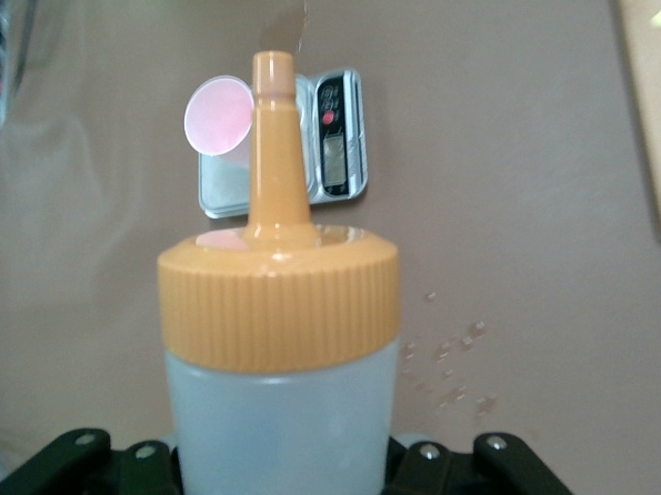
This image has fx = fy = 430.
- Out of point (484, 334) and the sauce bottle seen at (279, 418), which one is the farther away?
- Looks like point (484, 334).
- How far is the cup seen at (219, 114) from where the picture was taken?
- 41.0 centimetres, roughly.
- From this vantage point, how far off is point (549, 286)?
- Depth: 39.7 centimetres.
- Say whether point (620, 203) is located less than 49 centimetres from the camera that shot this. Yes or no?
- Yes.
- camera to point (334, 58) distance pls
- Point (334, 58) sits about 51.3 centimetres away.
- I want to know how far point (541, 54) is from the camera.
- About 43.2 centimetres from the camera.
